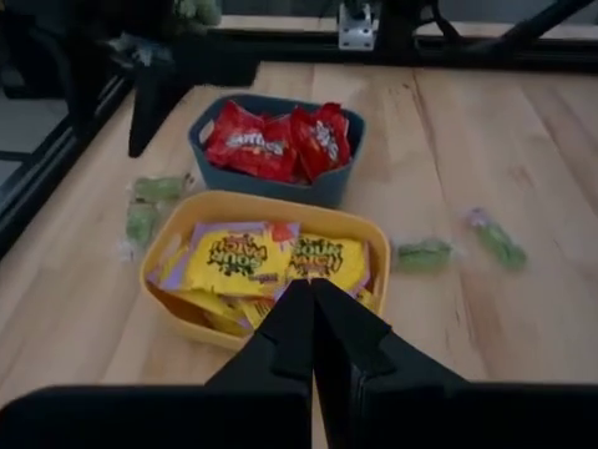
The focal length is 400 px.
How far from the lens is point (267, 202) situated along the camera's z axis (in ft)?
0.99

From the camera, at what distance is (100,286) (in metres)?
0.31

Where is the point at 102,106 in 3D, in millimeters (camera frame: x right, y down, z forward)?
(-242, -145, 478)

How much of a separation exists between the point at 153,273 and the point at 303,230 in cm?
11.0

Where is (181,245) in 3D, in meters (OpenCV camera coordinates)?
(-0.087, 0.015, 0.291)

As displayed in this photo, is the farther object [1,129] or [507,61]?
[1,129]

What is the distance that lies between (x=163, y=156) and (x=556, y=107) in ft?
1.58

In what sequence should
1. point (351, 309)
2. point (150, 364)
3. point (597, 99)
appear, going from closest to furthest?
point (351, 309), point (150, 364), point (597, 99)

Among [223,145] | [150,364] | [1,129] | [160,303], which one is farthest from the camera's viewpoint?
[1,129]

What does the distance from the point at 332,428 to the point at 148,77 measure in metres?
0.25

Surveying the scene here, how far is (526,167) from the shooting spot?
439mm

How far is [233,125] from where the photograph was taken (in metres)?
0.38

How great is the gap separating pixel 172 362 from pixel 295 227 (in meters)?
0.13

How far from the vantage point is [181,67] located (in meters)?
0.25

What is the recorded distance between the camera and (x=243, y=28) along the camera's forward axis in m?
0.64

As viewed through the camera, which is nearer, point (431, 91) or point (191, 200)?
point (191, 200)

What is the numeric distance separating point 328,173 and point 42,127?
2.10 meters

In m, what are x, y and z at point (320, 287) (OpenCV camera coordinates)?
(0.005, 0.015, 0.099)

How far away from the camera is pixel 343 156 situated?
0.35 metres

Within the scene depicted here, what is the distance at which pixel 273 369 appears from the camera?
61 mm

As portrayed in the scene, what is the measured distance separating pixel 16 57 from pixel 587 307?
252.1cm

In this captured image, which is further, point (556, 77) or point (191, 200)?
point (556, 77)

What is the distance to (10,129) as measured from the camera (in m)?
1.90
